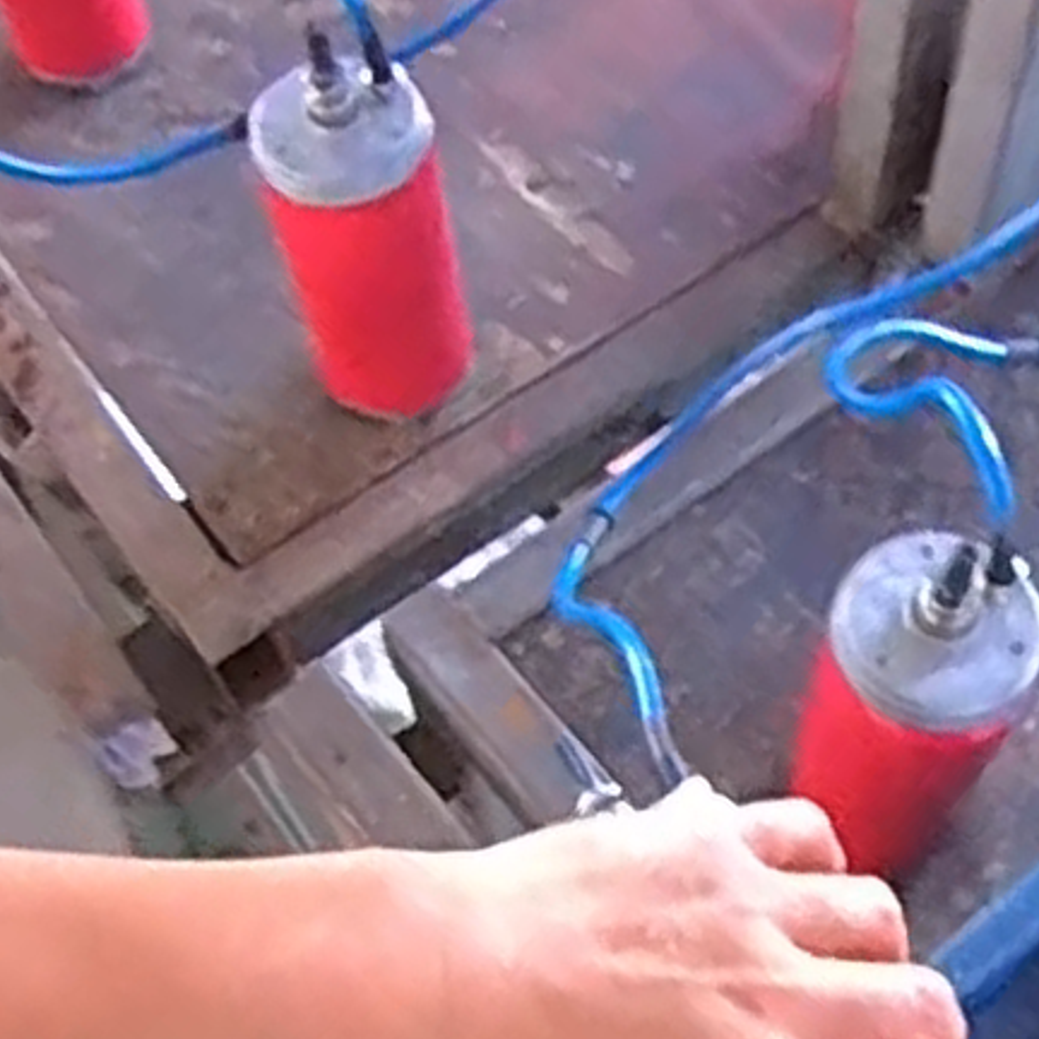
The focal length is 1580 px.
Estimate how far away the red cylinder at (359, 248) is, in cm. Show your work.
Opposite edges: (310, 27), (418, 416)
Real span ~ 18.7 cm
Span in pixels = sqrt((418 - 310)**2 + (416 - 27)**2) = 404 px
Depth = focal length * real span / span in pixels = 1580 * 18.7 / 404 = 73.1 cm
